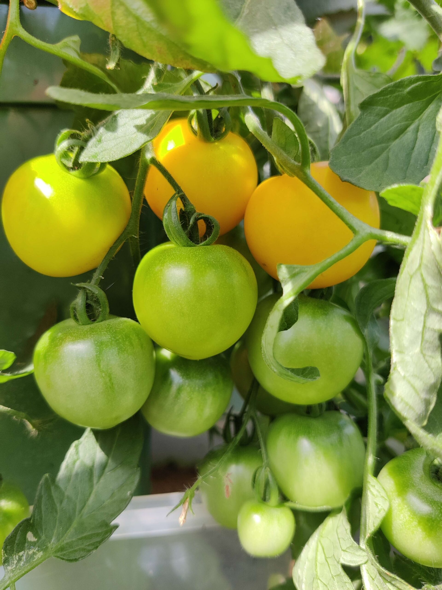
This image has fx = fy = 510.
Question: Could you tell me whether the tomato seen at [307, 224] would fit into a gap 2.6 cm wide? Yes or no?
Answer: No

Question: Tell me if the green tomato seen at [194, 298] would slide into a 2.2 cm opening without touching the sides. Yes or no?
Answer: No

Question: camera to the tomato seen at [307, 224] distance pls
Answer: ~16 cm

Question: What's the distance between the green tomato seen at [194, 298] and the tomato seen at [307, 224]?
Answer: ~4 cm

